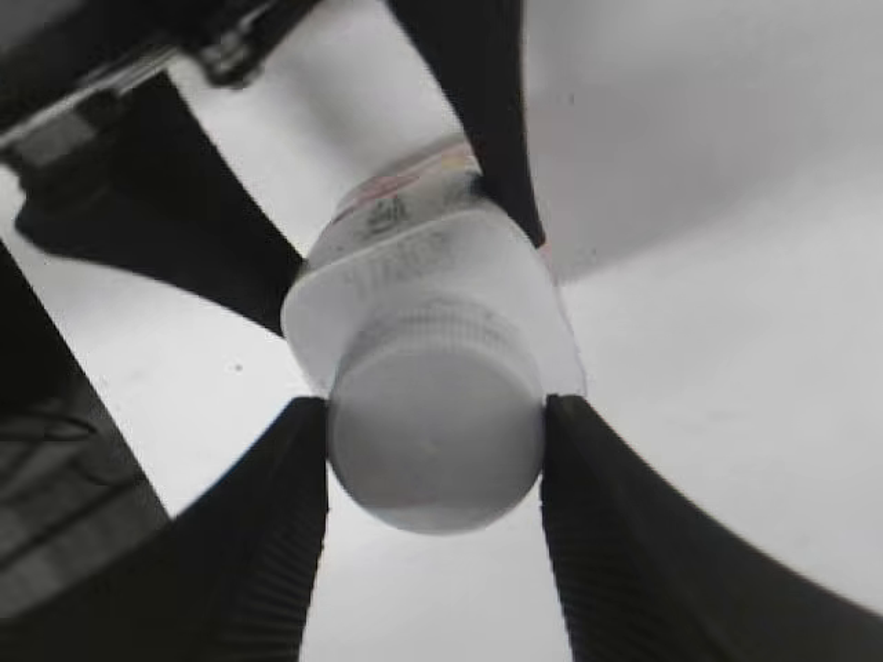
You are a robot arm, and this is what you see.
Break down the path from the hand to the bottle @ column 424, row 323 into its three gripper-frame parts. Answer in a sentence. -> You'd move 0.2 centimetres left, 2.4 centimetres up and 0.2 centimetres forward.
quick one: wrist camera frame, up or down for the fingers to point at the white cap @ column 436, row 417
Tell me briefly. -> Up, as the camera sees it.
